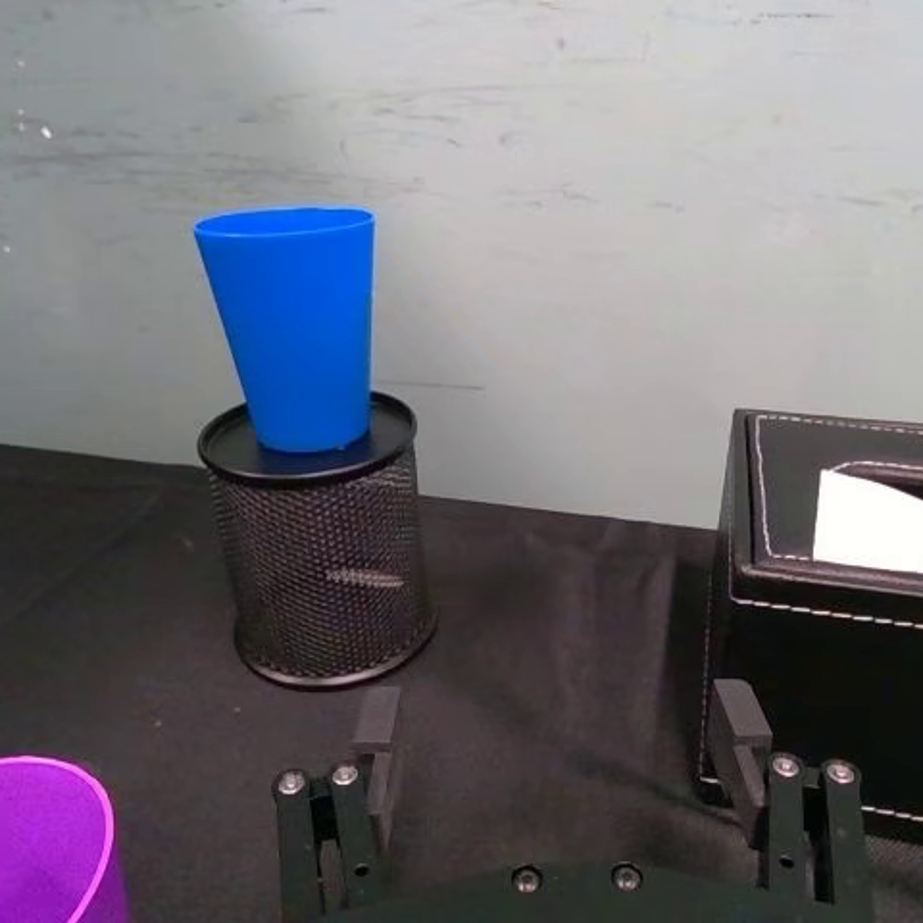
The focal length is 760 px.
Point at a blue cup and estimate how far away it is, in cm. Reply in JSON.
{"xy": [291, 270], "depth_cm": 24.6}
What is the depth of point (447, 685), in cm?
30.7
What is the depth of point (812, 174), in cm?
59.7
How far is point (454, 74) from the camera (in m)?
0.624
